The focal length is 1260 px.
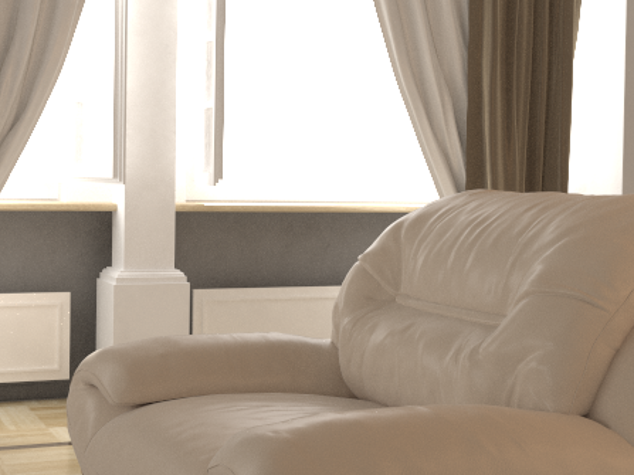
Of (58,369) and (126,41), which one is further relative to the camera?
(58,369)

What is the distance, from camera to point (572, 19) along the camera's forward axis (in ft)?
16.7

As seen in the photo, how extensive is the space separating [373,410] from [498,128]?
3.15 meters

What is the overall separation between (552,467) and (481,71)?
3304 millimetres

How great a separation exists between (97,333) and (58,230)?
45cm

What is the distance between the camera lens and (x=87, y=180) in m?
4.94

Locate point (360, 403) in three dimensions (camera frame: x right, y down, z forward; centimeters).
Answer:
(9, 34, 258)

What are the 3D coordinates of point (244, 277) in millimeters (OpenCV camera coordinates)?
(-312, 172, 5500)

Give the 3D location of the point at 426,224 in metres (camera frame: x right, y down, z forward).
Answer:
(0.24, -0.03, 2.72)

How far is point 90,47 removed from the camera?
17.1ft

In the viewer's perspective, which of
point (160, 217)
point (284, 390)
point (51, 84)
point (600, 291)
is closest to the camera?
point (600, 291)

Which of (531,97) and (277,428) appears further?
(531,97)

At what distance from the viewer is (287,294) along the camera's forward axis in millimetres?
5458

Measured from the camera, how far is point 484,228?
2.48 metres

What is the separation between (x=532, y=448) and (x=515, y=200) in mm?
784

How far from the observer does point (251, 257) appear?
18.1ft

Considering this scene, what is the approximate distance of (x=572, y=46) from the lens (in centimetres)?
510

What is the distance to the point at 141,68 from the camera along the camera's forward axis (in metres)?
4.91

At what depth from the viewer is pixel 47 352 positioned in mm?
5092

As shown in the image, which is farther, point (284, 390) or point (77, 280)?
point (77, 280)

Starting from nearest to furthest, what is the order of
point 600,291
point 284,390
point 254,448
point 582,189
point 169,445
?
point 254,448
point 600,291
point 169,445
point 284,390
point 582,189

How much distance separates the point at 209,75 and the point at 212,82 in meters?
0.03

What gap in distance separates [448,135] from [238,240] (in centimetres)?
107
